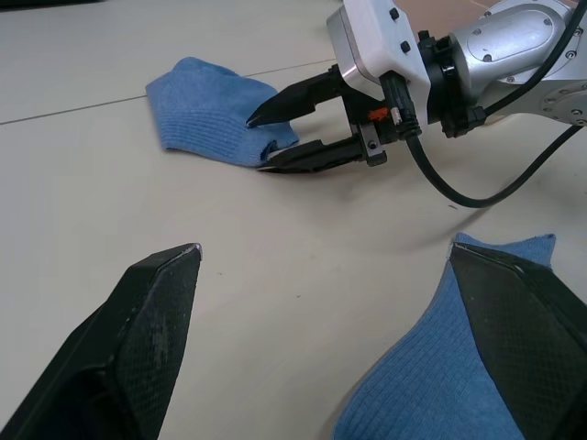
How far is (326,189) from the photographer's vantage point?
0.257m

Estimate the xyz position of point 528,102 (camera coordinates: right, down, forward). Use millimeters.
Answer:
(146, -72, 221)

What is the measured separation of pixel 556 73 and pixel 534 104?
0.072ft

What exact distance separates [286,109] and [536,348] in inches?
8.56

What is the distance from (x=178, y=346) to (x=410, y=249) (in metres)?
0.181

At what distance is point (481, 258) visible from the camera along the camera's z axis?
0.283 ft

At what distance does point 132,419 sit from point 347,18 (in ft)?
0.612

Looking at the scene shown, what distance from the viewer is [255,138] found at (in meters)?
0.256

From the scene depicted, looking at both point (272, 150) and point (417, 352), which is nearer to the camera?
point (417, 352)

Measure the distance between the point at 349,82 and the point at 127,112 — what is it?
18.9cm

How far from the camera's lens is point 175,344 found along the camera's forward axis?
0.080 m

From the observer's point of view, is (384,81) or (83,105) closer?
(384,81)

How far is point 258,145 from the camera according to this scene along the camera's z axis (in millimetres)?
255

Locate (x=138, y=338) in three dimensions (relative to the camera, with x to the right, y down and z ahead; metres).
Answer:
(-0.027, 0.021, 0.062)

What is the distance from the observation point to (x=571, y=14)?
196 mm

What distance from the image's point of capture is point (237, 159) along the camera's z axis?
0.848ft

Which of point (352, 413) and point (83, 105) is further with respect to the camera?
point (83, 105)

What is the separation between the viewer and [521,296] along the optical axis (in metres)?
0.070

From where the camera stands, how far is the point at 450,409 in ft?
0.537

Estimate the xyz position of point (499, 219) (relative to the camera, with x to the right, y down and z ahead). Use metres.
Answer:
(0.152, 0.001, 0.265)

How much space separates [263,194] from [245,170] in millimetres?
27
